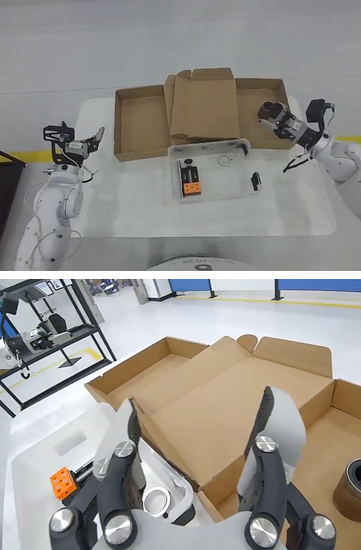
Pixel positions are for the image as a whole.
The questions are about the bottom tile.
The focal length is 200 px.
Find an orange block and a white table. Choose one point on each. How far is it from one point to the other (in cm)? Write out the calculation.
Orange block: at (60, 484), depth ≈ 34.2 cm
White table: at (29, 429), depth ≈ 59.0 cm
Gap in the image plane ≈ 27.7 cm
Depth gap = 59.0 - 34.2 = 24.8 cm
Distance = √(gap in the image plane² + depth gap²) = √(27.7² + 24.8²) = 37.2 cm
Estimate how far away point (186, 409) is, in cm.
40.1
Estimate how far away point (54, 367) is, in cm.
259.9
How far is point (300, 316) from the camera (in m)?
2.213
